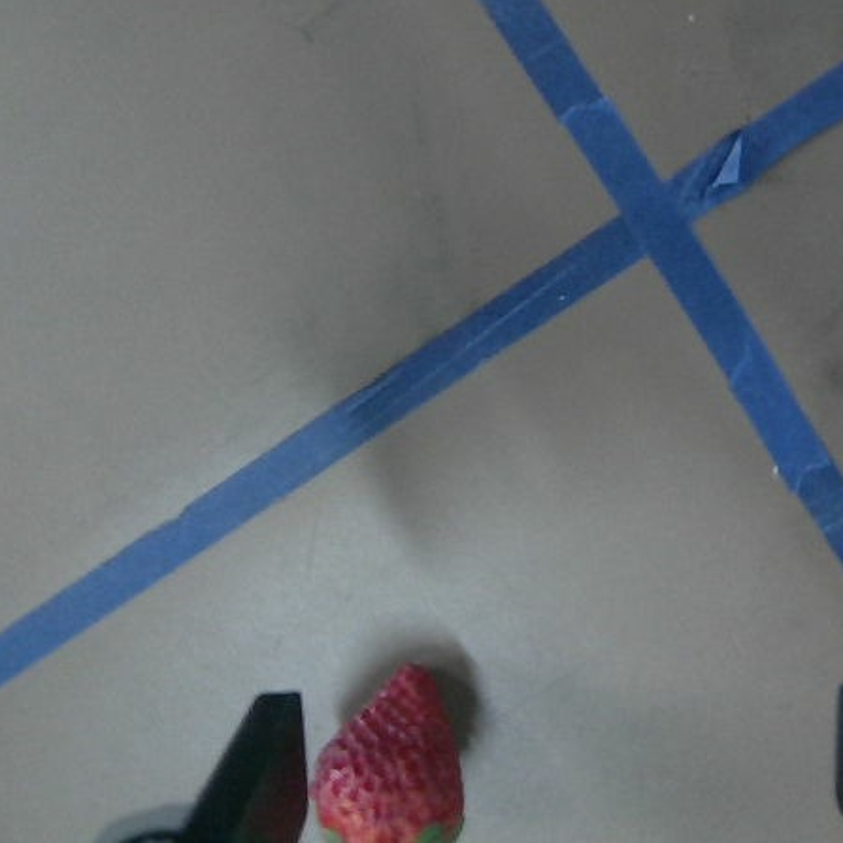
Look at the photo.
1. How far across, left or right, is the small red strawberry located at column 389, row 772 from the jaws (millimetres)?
33 millimetres left
